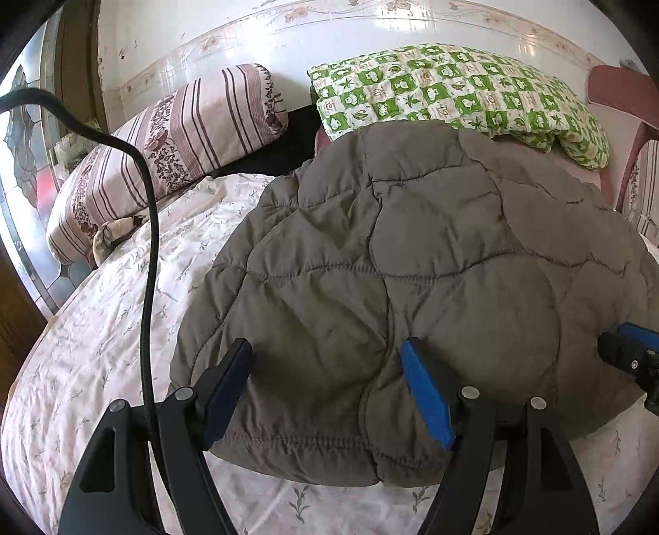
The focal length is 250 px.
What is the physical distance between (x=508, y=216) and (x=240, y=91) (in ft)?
1.65

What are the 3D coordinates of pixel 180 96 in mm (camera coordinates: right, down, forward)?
(-367, -446, 433)

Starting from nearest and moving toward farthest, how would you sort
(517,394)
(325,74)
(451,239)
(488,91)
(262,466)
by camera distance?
(517,394), (262,466), (451,239), (488,91), (325,74)

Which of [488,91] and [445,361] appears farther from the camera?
[488,91]

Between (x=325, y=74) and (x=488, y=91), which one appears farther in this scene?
(x=325, y=74)

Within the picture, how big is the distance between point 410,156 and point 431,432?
0.646ft

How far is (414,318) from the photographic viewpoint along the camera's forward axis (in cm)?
11.8

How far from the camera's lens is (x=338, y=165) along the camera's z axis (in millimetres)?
222

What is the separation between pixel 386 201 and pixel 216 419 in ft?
0.54

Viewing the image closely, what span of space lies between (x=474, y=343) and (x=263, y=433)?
0.10m

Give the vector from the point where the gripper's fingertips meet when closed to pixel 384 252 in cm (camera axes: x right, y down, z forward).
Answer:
(3.3, -4.8, 1.4)

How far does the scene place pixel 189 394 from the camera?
0.226 feet

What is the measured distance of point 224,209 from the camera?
45.0cm

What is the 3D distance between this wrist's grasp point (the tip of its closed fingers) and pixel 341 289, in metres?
0.03

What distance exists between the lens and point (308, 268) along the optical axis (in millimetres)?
153

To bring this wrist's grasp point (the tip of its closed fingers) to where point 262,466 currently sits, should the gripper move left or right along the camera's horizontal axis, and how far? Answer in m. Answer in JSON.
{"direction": "left", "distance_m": 0.032}

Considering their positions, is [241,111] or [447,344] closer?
[447,344]

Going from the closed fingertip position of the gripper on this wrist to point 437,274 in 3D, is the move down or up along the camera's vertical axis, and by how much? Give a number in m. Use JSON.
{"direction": "up", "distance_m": 0.035}

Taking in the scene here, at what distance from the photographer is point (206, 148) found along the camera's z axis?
0.43m

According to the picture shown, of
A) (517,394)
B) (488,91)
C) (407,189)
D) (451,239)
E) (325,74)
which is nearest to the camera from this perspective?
(517,394)

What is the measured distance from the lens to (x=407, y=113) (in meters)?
0.35

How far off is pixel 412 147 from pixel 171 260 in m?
0.37

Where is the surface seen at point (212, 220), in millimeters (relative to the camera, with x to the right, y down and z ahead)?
(-216, -101, 432)

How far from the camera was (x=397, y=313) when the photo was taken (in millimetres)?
123

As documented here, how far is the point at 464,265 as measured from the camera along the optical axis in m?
0.12

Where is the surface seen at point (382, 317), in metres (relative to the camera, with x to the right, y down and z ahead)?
(0.027, 0.021, 0.123)

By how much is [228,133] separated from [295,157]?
16.4 cm
